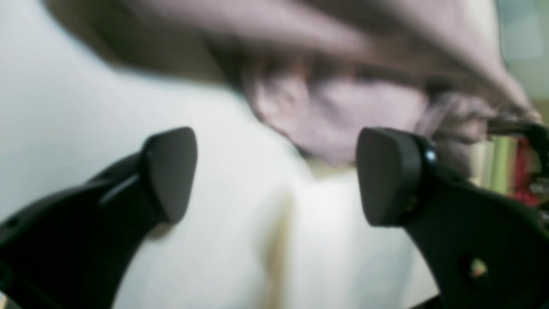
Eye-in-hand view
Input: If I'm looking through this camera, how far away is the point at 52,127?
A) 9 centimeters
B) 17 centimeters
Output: A
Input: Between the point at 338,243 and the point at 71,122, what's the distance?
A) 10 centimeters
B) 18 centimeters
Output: B
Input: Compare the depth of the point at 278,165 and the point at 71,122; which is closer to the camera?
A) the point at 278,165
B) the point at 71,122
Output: B
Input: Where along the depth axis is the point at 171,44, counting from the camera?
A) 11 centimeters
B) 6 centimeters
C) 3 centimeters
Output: A
